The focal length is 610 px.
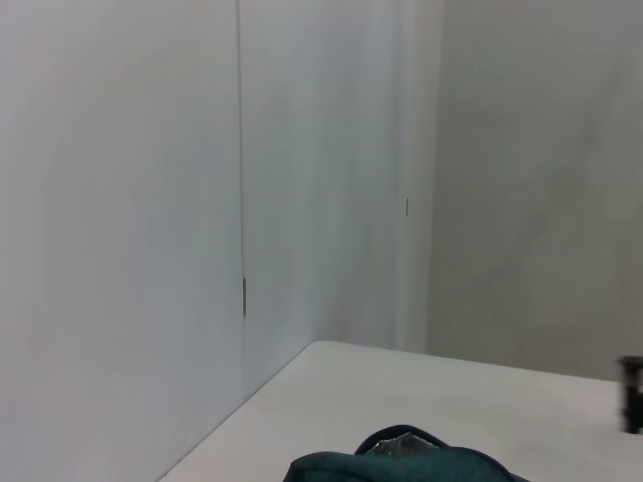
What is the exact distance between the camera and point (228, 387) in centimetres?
65.0

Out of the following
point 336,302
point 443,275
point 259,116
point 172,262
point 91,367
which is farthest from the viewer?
point 443,275

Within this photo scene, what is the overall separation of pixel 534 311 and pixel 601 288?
172mm

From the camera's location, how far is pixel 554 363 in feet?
5.415

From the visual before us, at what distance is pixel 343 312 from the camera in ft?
3.281

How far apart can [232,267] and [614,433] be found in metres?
0.440

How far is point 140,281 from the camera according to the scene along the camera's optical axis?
1.600ft

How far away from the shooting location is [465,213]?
1.669m

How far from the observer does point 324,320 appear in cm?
91.3

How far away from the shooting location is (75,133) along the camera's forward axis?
40.9 centimetres

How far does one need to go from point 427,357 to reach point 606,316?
946 mm

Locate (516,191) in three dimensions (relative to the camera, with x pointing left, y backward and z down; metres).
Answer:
(-0.528, -1.609, -0.137)

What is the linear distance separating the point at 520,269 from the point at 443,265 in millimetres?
203

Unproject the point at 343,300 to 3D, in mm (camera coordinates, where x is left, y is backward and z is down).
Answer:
(-46, -993, 93)

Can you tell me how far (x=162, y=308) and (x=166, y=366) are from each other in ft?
0.177

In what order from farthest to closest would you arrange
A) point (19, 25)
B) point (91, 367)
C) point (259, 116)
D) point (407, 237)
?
1. point (407, 237)
2. point (259, 116)
3. point (91, 367)
4. point (19, 25)

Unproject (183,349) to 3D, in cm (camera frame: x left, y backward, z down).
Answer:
(12.0, -55.8, 9.7)

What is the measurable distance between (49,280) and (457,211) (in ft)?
4.589

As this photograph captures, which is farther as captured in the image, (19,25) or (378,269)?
(378,269)

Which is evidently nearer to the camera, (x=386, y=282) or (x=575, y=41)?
(x=386, y=282)

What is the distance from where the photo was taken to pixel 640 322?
1.559 m

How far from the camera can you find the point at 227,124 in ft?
1.937
